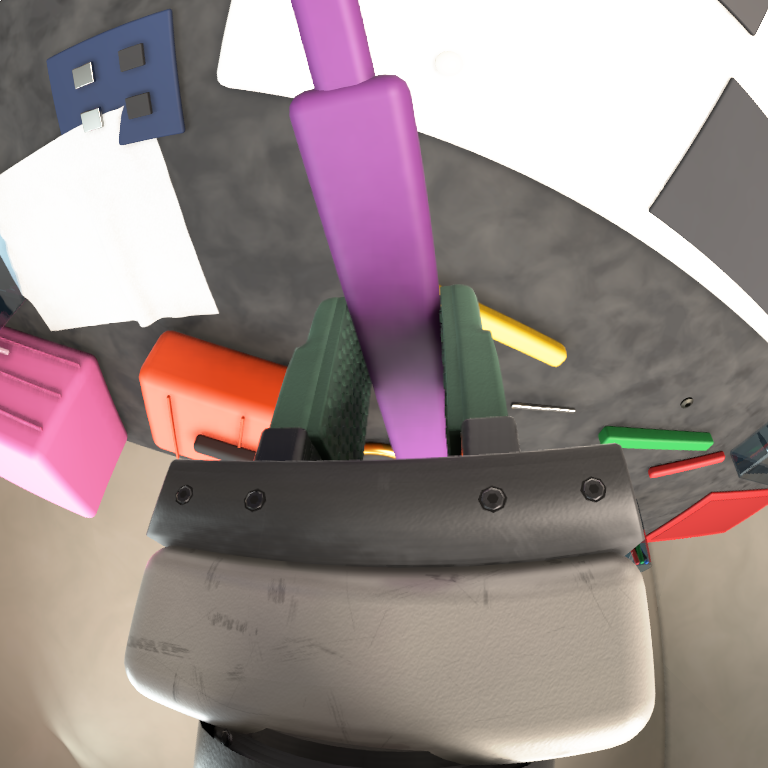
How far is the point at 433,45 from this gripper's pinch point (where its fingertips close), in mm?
179

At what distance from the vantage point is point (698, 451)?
493 millimetres

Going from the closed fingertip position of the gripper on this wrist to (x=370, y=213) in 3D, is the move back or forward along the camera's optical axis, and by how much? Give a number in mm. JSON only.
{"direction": "back", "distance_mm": 43}

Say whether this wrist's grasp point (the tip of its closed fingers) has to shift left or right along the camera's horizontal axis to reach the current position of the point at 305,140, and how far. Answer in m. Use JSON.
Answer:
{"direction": "left", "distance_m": 0.024}

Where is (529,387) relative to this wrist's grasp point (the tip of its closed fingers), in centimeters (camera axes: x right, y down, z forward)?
(15.4, 2.0, 27.6)

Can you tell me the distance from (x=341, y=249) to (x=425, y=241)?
2.2 cm

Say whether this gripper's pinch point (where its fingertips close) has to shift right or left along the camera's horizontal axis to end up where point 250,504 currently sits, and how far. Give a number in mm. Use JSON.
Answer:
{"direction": "left", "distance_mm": 31}

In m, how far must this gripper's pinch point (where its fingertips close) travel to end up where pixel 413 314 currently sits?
0.02

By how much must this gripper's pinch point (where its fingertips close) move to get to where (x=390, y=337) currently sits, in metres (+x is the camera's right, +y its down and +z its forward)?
(-0.004, 0.002, -0.012)

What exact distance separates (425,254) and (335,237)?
24 millimetres

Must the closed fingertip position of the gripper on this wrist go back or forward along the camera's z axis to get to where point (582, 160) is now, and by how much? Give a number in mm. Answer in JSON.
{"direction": "forward", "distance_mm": 71}

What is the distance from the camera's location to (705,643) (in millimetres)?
1348

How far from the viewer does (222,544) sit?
0.06m

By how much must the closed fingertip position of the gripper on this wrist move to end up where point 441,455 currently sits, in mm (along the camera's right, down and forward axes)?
(20, 49, 41)

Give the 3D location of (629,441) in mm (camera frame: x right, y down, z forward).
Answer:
(325, 76, 438)

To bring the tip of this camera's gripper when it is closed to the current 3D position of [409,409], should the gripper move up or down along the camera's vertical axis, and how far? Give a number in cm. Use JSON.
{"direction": "down", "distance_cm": 2.6}

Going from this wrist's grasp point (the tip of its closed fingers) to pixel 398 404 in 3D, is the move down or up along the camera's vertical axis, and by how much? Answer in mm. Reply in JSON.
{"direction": "down", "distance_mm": 24}

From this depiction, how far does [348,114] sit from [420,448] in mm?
133

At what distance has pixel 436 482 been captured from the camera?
0.212 ft

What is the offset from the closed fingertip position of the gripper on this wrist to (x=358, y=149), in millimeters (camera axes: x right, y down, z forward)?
(-12, -35, -55)
